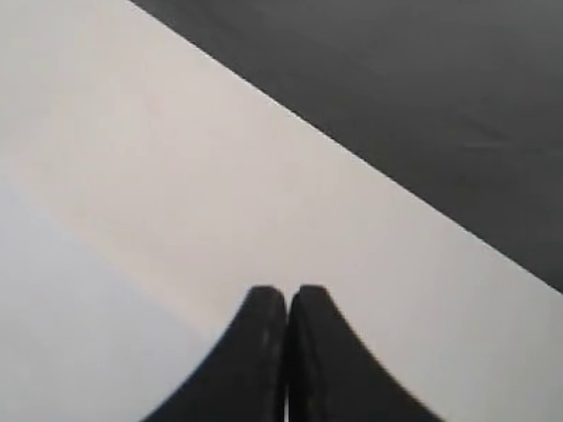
depth to the spot at pixel (424,386) = 572 mm
depth to the spot at pixel (127,152) = 648 mm
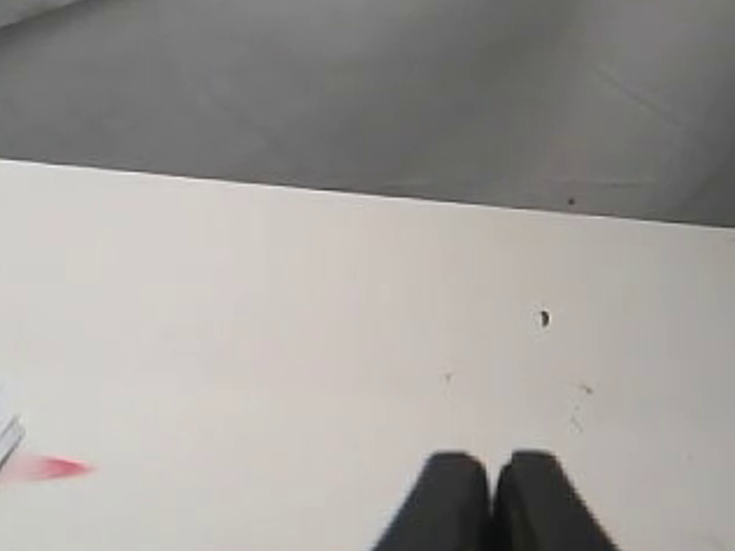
depth to the spot at pixel (375,342) = 544 mm
depth to the spot at pixel (1,491) = 437 mm
